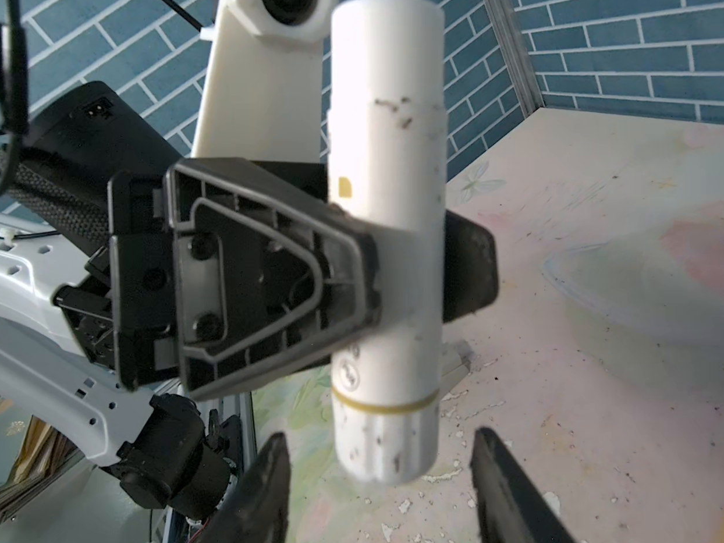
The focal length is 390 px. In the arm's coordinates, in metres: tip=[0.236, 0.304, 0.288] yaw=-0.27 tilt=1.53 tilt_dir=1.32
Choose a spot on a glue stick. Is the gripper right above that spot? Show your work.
Glue stick: pixel (385, 101)
Going straight down, the gripper lands at: (371, 450)
Offset right in the image ≈ 0.038 m
Offset up in the image ≈ 0.017 m
Image right, in the arm's axes = (cos(yaw), sin(yaw)) = (cos(-0.27), sin(-0.27)) = (0.964, -0.267)
Image up, in the arm's axes = (-sin(yaw), cos(yaw)) = (0.267, 0.964)
Move = offset right × image right + offset up × image up = 0.038 × (0.964, -0.267) + 0.017 × (0.267, 0.964) = (0.041, 0.006) m
Target = tip + move = (0.236, 0.304) + (0.041, 0.006) = (0.277, 0.310) m
Distance to move = √(0.041² + 0.006²) = 0.041 m
Lined up (within 0.02 m)? 0.041 ≥ 0.02, so no
